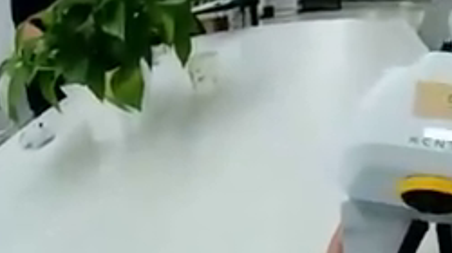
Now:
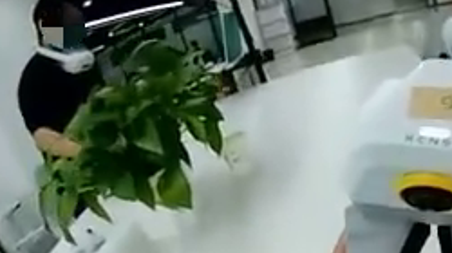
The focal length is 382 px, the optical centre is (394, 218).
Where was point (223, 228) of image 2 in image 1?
[167, 138]
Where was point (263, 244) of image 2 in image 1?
[200, 156]
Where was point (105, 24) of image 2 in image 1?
out of view
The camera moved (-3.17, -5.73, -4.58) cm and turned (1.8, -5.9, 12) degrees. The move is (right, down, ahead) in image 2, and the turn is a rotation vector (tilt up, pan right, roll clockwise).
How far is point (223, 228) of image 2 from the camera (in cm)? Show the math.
Match in image 1: (167, 138)
Lens distortion: too large to triangulate
Depth by eye: about 61.1 cm
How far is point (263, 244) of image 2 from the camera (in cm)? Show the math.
Match in image 1: (200, 156)
Lens distortion: too large to triangulate
Depth by eye: about 54.5 cm
